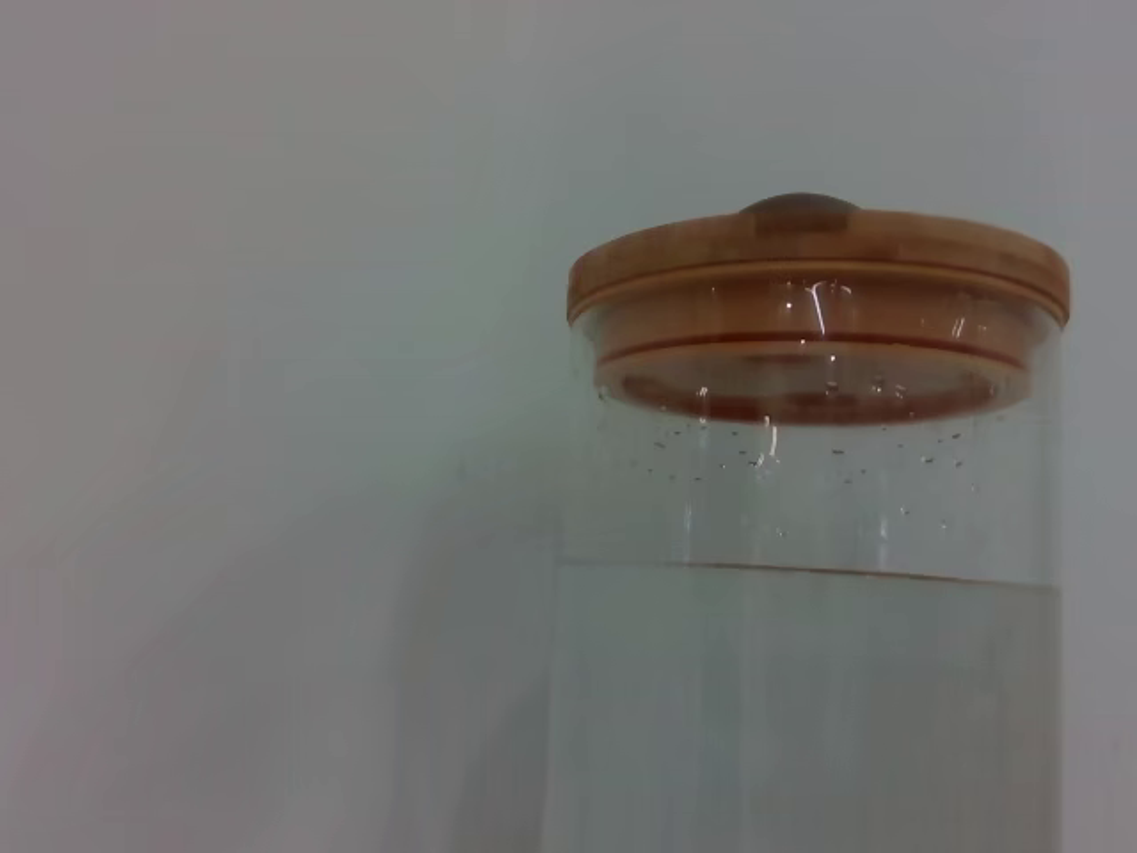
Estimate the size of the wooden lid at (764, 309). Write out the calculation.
Real size ≈ 14.0 cm
Edges: (569, 309), (1068, 309)
Size in pixels = 1068 - 569 = 499 px
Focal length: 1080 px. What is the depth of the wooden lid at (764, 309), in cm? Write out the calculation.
Depth = focal length * real size / size in pixels = 1080 * 14.0 / 499 = 30.3 cm
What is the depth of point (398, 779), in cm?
41.7
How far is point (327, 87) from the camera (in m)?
0.448
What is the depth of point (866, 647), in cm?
29.4
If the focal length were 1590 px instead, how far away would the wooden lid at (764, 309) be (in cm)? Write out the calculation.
Depth = focal length * real size / size in pixels = 1590 * 14.0 / 499 = 44.6 cm
